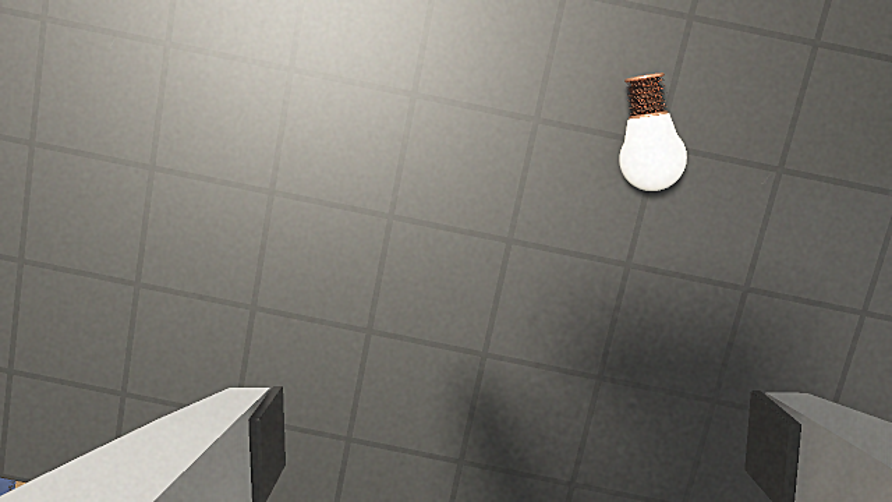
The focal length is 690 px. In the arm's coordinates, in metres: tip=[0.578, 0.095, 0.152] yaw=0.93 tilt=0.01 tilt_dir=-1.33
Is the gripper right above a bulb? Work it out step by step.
Bulb: at (651, 138)
Where the gripper would land: (486, 263)
Offset right in the picture: about 0.055 m
Offset up in the picture: about 0.047 m
Picture right, in the arm's axes = (cos(yaw), sin(yaw)) = (cos(0.93), sin(0.93)) = (0.598, 0.802)
Picture up, in the arm's axes = (-sin(yaw), cos(yaw)) = (-0.802, 0.598)
Move = offset right * picture right + offset up * picture up = 0.055 * (0.598, 0.802) + 0.047 * (-0.802, 0.598) = (-0.005, 0.072) m
Target = tip + move = (0.578, 0.095) + (-0.005, 0.072) = (0.573, 0.167) m
Length of the move = sqrt((-0.005)^2 + 0.072^2) = 0.072 m
Lined up (within 0.02 m)? 0.072 >= 0.02, so no
